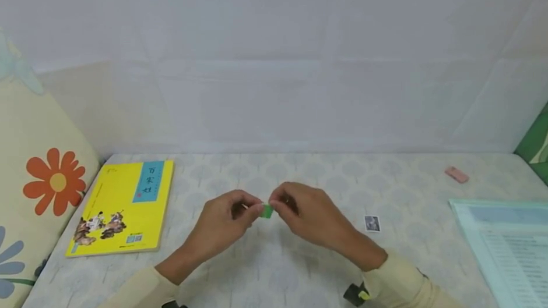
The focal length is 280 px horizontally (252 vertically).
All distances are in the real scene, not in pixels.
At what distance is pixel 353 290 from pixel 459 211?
0.319 metres

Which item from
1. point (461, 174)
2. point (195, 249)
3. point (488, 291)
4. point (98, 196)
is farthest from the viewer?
point (461, 174)

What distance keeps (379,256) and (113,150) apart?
2.051 feet

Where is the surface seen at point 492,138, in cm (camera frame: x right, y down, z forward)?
(49.8, -3.8, 66.6)

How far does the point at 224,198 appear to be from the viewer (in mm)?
425

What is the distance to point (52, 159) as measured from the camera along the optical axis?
527 millimetres

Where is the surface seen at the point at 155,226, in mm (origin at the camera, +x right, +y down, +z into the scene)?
(-228, 153, 533)

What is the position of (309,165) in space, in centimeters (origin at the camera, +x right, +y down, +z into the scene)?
(8.5, 3.2, 68.1)

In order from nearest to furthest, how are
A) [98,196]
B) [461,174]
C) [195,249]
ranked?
[195,249]
[98,196]
[461,174]

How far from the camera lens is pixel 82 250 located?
19.62 inches

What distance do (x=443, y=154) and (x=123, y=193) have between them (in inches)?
29.08

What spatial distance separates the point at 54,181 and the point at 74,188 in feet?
0.200

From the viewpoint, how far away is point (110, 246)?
50.6cm

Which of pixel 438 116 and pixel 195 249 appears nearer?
pixel 195 249

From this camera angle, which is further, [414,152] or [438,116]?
[414,152]

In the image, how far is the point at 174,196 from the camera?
0.604 metres

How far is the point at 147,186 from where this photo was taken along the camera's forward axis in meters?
0.607

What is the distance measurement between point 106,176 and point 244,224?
402 millimetres

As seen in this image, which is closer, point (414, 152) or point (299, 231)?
point (299, 231)

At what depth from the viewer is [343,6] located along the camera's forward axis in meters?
0.478

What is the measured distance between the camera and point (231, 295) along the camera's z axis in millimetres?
455

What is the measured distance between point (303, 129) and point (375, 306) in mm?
403

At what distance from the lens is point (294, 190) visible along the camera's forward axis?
1.411 ft
